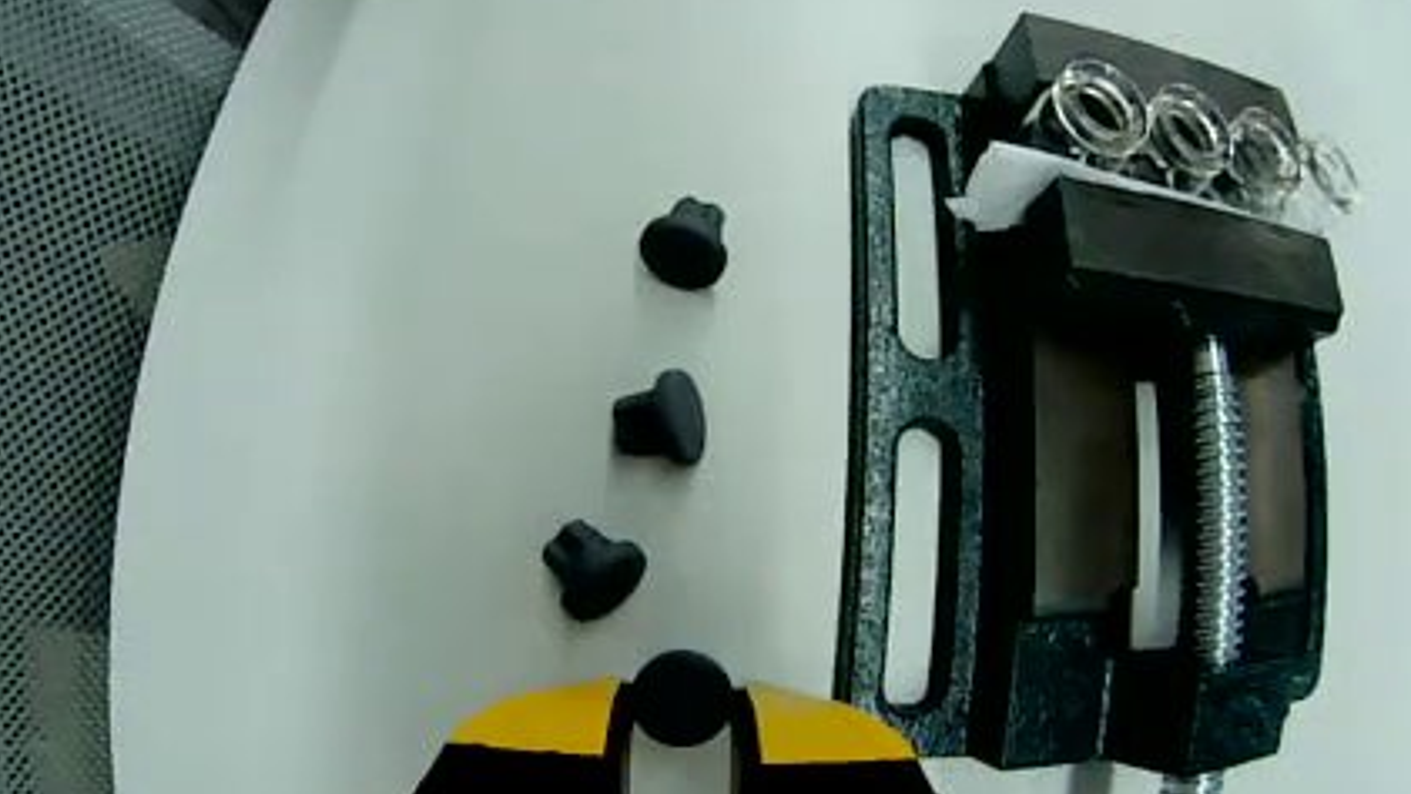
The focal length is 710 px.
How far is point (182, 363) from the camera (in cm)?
15.4
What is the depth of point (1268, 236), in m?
0.104
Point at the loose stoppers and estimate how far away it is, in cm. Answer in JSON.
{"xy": [661, 420], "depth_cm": 13.2}
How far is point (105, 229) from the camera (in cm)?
16.5
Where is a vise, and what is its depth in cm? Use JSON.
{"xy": [1104, 467], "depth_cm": 11.3}
